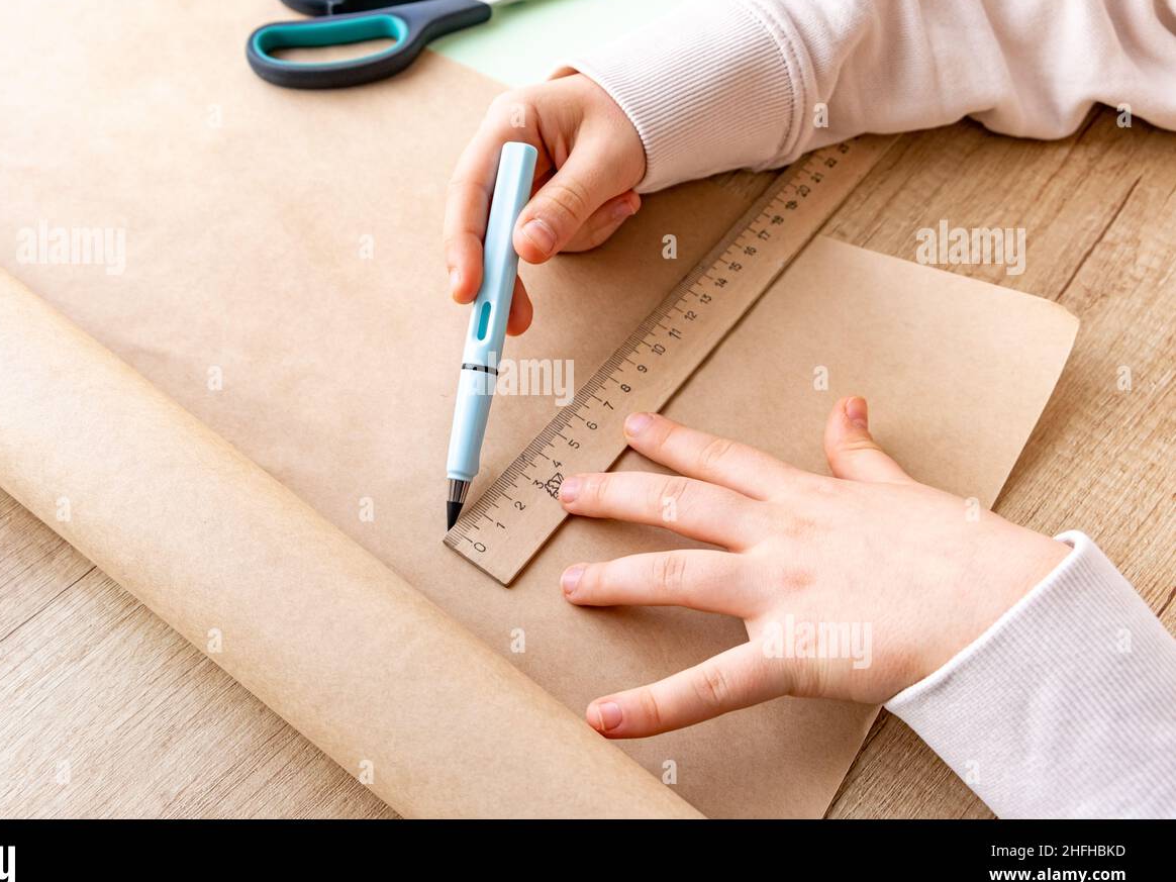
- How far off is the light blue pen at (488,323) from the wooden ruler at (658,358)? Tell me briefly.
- 64mm or so.
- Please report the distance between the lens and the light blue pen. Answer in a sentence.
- It's about 472mm away.
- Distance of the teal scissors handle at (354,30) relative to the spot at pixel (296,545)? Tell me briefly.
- Roughly 244mm in a straight line.
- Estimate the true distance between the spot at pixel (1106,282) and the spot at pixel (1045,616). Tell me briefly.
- Around 156mm, point to point.
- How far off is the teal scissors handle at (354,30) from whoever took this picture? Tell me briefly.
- 576mm, roughly.
